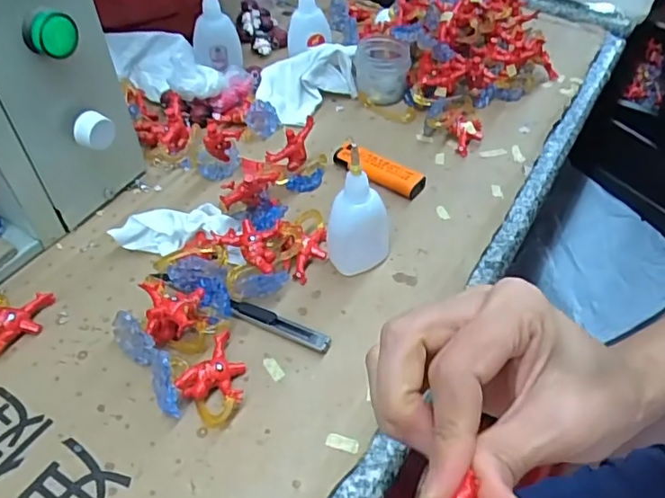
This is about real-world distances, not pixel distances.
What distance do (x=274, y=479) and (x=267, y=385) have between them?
0.191ft

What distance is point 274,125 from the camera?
0.54 meters

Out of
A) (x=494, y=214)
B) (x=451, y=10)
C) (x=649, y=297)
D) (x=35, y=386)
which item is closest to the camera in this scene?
(x=35, y=386)

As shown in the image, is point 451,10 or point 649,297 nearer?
point 451,10

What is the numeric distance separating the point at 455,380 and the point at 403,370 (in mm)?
18

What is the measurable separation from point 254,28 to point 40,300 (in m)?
0.40

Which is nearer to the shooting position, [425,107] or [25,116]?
[25,116]

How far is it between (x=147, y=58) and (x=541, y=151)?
395 mm

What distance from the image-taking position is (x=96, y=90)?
0.41 metres

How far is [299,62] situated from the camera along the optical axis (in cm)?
57.2

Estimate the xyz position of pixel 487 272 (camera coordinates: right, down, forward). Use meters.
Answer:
(0.116, 0.018, 0.420)

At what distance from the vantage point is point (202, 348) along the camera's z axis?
36.7 centimetres

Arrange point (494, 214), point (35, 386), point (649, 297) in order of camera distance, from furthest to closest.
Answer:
1. point (649, 297)
2. point (494, 214)
3. point (35, 386)

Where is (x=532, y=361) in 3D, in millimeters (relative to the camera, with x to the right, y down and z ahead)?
(73, 41, 205)

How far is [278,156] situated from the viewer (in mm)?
454

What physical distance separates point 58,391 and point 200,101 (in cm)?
29.4

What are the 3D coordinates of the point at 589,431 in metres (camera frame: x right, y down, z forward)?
(0.091, 0.065, 0.197)

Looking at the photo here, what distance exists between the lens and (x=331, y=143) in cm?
51.8

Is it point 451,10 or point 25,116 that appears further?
point 451,10

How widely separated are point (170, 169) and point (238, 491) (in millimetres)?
289

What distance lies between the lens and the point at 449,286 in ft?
1.34

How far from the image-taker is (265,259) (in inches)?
15.34

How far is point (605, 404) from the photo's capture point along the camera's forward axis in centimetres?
20.4
